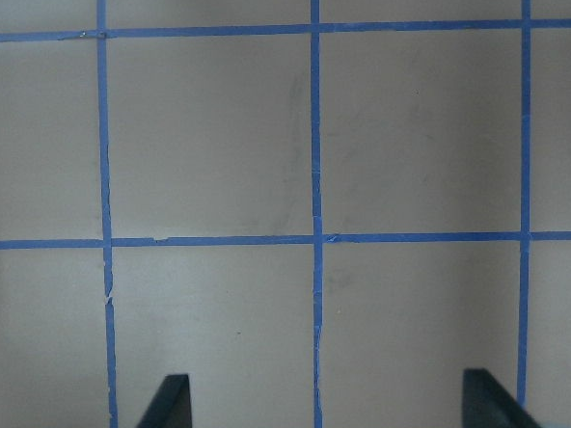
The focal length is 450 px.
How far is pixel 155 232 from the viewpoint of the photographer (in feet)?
1.685

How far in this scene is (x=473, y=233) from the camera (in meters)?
0.505

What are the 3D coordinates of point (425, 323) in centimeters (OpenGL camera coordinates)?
(16.1, -12.6, -51.1)

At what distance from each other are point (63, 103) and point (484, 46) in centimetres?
47.5

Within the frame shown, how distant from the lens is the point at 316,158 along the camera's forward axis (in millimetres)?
505

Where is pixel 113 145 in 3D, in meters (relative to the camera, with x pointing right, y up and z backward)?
(-0.195, 0.078, -0.510)

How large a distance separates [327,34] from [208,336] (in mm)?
368

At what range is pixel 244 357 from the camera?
20.39 inches

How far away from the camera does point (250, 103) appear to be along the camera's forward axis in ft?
1.654

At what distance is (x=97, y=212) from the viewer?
0.514 m

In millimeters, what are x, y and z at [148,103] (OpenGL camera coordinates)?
(-154, 124, -507)

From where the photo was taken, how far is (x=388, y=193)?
50.5 cm

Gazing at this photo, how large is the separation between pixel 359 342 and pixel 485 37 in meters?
0.370

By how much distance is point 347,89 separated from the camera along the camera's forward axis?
50.1cm

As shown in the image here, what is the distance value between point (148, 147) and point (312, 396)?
0.345 m

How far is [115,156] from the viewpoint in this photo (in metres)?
0.511

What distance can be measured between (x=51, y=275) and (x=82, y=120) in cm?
18.2

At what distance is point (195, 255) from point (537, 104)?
420 millimetres
